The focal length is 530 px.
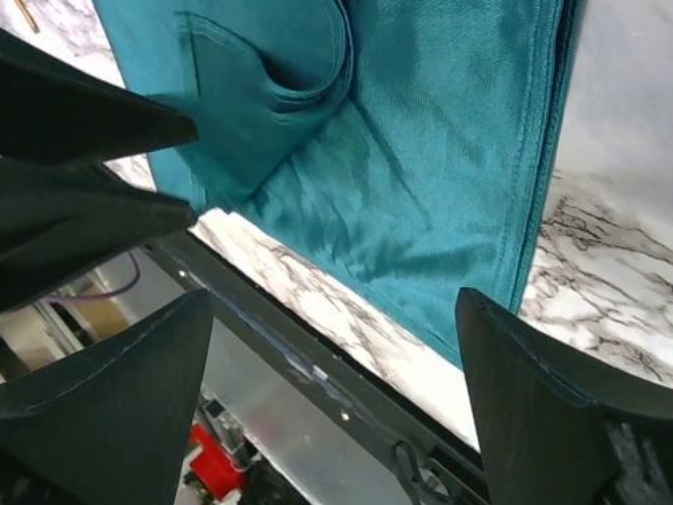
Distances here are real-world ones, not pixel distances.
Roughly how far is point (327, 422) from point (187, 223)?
14.47 inches

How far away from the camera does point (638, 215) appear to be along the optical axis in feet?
0.494

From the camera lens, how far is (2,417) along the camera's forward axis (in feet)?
0.212

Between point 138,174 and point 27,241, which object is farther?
point 138,174

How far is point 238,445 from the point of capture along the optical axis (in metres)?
1.057

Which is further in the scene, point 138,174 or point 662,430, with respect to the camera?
point 138,174

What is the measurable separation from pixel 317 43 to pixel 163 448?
156 millimetres

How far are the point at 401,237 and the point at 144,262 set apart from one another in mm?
537

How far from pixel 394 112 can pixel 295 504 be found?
3.553ft

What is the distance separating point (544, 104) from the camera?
14.8cm

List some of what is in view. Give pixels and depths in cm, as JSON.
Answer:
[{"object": "cloth", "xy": [443, 110], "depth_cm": 17.8}]

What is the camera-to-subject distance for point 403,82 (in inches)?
7.24

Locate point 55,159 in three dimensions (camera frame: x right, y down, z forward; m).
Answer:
(-0.112, -0.037, 0.210)

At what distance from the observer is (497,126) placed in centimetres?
16.6

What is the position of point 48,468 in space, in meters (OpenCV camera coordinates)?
(-0.039, 0.029, 0.072)

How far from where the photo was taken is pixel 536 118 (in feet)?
0.503

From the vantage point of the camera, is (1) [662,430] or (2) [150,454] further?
(2) [150,454]

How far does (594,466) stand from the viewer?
66mm
